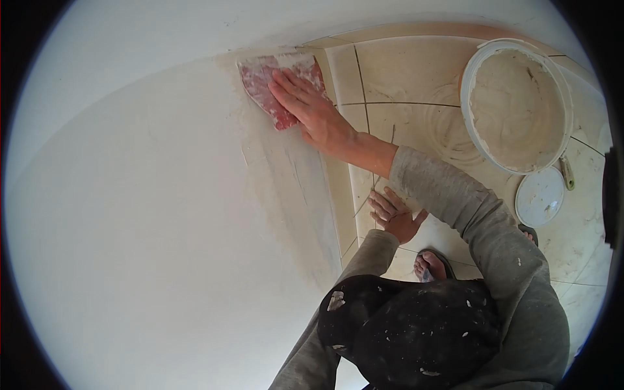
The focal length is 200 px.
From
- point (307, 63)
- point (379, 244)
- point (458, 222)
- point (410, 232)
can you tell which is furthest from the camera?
point (410, 232)

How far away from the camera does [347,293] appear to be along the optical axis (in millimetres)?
235

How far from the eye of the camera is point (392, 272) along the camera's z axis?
0.61 metres

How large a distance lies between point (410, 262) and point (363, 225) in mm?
190

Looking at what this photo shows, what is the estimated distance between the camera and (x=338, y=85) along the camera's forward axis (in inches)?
15.41

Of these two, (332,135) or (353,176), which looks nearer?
(332,135)

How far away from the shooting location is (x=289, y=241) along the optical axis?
0.38 meters

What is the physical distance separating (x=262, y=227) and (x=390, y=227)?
306 mm

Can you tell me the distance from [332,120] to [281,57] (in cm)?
14.5

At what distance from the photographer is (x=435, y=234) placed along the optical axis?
44.5cm

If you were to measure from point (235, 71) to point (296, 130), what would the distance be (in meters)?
0.15

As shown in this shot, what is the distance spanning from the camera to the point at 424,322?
0.12m

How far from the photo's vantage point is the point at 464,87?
147 millimetres

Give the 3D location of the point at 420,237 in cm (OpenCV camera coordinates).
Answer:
(29.3, 10.5, 47.7)

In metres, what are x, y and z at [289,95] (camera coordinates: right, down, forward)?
(-0.034, -0.152, 0.268)

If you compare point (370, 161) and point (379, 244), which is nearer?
point (370, 161)

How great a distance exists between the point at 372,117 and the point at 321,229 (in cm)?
27.8

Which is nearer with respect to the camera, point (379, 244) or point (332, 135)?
point (332, 135)

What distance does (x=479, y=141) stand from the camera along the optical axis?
160 millimetres

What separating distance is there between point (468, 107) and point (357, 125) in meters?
0.29

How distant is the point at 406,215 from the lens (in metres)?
0.45

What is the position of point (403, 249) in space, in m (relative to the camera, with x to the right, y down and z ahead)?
(0.273, 0.154, 0.535)

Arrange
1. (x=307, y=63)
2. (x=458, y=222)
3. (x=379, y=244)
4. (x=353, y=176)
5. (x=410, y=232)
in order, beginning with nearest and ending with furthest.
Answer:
1. (x=458, y=222)
2. (x=307, y=63)
3. (x=379, y=244)
4. (x=410, y=232)
5. (x=353, y=176)
